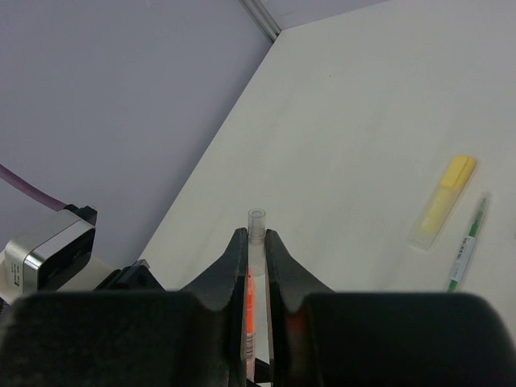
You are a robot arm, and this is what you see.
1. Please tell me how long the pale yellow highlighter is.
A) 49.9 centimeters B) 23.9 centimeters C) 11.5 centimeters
C
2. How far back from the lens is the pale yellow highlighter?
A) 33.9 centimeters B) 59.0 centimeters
A
